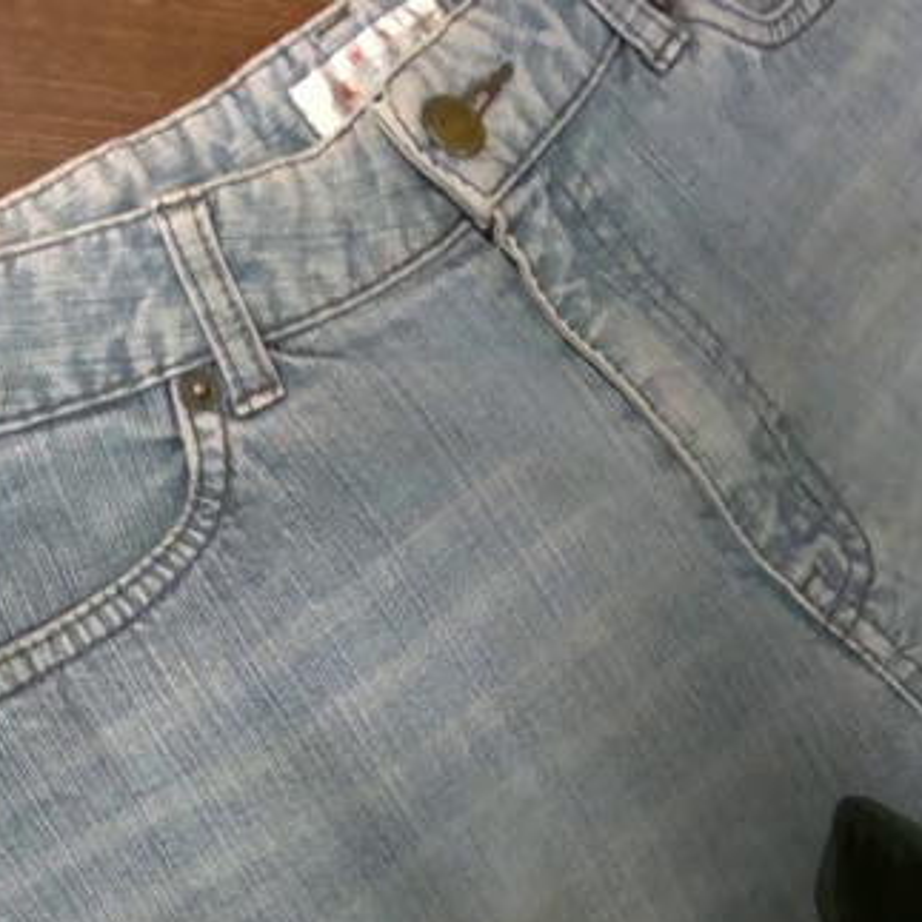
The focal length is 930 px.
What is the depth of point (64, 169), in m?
0.22
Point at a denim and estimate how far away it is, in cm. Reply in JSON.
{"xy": [415, 523], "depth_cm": 23.2}
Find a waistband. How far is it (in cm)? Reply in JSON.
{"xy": [204, 238], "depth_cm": 21.9}
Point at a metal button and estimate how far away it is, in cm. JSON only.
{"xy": [198, 381], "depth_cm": 22.1}
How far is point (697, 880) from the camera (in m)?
0.23
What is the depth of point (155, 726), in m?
0.21
